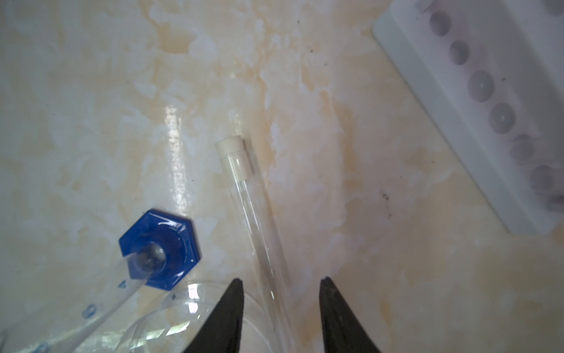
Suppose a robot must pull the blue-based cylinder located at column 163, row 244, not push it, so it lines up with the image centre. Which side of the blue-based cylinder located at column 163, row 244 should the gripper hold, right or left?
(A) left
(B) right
(B)
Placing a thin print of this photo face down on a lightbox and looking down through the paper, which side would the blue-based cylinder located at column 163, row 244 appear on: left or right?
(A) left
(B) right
(B)
